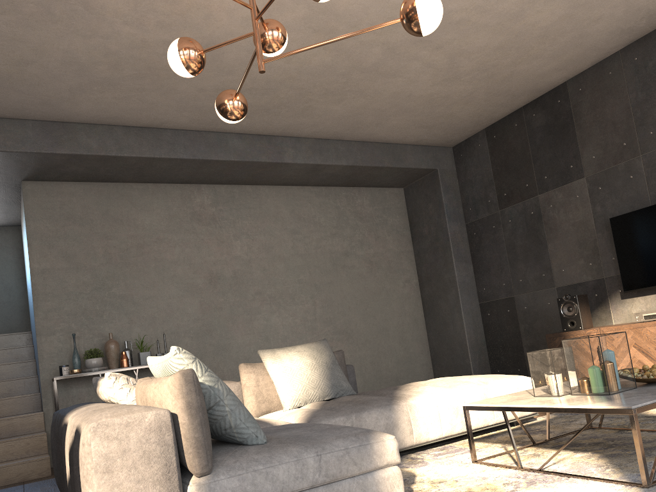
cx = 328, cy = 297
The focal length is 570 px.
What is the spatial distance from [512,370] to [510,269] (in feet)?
3.93

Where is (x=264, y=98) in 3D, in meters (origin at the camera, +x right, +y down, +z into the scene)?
(-0.58, -1.82, 5.19)

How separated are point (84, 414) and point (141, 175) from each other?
416cm

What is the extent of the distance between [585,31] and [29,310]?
6614 millimetres

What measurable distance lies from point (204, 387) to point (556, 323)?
496 centimetres

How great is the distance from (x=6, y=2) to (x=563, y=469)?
4045mm

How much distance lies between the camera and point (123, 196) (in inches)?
234

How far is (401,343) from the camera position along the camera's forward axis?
7.33m

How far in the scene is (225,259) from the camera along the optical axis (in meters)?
6.36

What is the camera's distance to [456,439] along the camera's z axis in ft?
12.2

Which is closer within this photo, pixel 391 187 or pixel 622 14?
pixel 622 14

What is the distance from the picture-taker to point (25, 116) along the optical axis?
4.86 meters

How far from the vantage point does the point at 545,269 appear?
6156 millimetres

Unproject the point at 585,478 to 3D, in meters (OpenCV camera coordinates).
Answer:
(1.05, 0.74, 2.30)

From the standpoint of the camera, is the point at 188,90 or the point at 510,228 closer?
the point at 188,90

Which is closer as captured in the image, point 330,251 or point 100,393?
point 100,393

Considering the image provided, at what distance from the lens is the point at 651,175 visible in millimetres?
5074

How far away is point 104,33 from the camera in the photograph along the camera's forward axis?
3.88 meters

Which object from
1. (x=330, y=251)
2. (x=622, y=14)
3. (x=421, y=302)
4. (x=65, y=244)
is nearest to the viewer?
(x=622, y=14)

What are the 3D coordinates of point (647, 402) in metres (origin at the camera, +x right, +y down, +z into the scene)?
(1.21, 0.40, 2.15)

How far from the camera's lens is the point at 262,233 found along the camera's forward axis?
663 centimetres

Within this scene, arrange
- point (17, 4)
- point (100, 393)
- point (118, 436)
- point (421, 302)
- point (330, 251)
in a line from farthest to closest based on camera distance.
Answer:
point (421, 302), point (330, 251), point (17, 4), point (100, 393), point (118, 436)

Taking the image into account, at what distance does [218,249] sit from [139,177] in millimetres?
1126
